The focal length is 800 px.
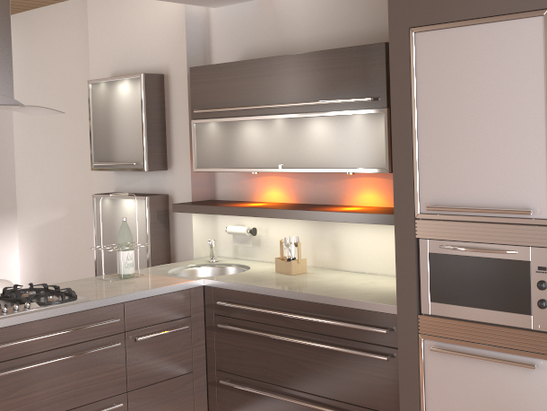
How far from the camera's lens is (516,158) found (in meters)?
2.85

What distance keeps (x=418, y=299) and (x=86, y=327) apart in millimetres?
1513

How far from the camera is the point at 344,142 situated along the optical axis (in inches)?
149

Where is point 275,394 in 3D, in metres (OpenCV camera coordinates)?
(0.01, 0.90, 3.86)

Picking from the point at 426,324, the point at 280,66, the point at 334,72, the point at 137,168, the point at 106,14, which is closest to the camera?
the point at 426,324

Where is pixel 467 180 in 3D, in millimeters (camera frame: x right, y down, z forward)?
(743, -94, 3002)

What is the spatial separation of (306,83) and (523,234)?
149cm

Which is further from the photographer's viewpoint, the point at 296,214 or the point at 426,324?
the point at 296,214

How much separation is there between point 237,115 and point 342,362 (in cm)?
148

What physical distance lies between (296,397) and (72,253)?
9.60 feet

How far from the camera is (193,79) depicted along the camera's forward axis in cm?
453

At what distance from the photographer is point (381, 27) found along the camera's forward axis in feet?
12.9

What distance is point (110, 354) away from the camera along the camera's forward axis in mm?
3830

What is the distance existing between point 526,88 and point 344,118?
113 centimetres

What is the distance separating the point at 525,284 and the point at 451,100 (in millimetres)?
750

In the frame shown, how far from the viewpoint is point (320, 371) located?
3675 mm

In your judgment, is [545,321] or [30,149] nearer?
[545,321]

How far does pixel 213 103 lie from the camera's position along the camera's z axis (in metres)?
4.42

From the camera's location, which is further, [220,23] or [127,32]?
[127,32]

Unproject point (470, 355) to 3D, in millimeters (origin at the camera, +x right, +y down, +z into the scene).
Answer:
(750, 572, 3024)

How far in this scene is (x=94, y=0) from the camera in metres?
5.44

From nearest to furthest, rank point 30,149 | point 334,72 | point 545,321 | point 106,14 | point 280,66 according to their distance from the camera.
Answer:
point 545,321, point 334,72, point 280,66, point 106,14, point 30,149

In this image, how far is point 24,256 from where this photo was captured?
6684 millimetres
